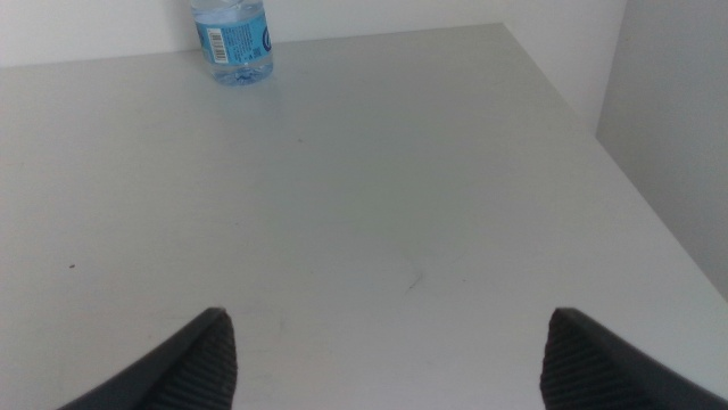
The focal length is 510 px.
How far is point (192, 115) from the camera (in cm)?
47.4
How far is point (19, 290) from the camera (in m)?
0.311
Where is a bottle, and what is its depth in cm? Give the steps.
Location: (229, 18)
Endpoints: (202, 45), (268, 33)
Span in the image = sqrt((268 - 202)^2 + (45 - 33)^2) = 67 px
Physical span: about 6.5 cm
Distance = focal length * physical span / span in the image = 510 * 6.5 / 67 = 49.5 cm
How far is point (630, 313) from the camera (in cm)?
26.7
